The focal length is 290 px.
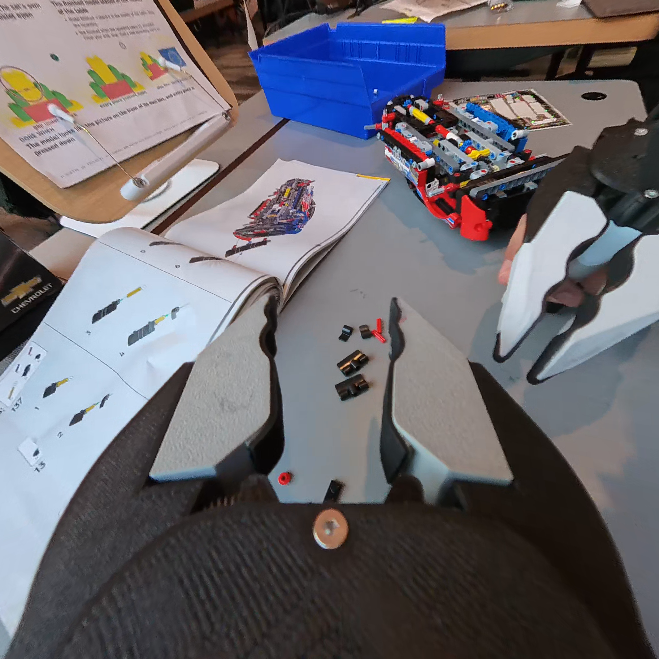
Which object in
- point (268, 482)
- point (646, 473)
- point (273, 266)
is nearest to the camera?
point (268, 482)

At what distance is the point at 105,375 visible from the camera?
0.246m

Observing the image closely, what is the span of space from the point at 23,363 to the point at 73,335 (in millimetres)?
56

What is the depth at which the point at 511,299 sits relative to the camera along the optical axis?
151 millimetres

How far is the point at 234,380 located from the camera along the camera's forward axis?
0.280 feet

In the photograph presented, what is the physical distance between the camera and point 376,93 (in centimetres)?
59.8

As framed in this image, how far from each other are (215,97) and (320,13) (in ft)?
1.744

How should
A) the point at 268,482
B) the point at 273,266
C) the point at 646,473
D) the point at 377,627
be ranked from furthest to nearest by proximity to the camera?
the point at 273,266, the point at 646,473, the point at 268,482, the point at 377,627

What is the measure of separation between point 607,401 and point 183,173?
2.037ft

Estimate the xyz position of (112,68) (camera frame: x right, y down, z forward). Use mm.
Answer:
(-253, -306, 339)

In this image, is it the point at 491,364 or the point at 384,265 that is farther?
the point at 384,265

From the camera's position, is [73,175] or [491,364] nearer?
[491,364]

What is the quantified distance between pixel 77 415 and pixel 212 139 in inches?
15.58

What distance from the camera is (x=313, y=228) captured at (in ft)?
1.155

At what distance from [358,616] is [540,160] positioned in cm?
36.0

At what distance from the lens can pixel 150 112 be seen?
36.4 cm

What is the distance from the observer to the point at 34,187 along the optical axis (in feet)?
0.925

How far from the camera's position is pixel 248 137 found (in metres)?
0.563

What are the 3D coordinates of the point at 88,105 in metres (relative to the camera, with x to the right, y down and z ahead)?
(-0.263, -0.245, 0.319)

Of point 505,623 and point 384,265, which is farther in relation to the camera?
point 384,265

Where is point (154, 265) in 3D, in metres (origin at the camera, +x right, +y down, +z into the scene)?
(-0.160, -0.059, 0.268)

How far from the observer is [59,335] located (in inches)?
10.78
